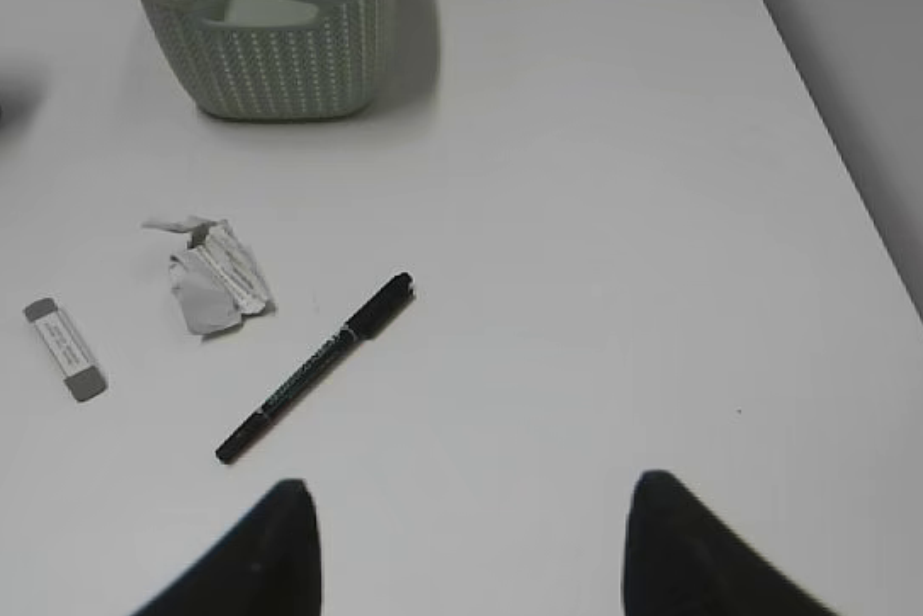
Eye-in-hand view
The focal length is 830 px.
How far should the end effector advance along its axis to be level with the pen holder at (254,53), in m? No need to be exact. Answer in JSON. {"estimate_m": 0.42}
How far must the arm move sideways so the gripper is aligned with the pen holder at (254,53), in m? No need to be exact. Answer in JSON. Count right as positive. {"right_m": -0.12}
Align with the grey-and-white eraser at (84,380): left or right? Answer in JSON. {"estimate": "left"}
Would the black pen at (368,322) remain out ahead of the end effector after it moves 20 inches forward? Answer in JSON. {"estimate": false}
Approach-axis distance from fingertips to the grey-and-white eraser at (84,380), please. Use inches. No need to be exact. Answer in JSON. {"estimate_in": 11}
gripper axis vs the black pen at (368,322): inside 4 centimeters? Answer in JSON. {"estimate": false}
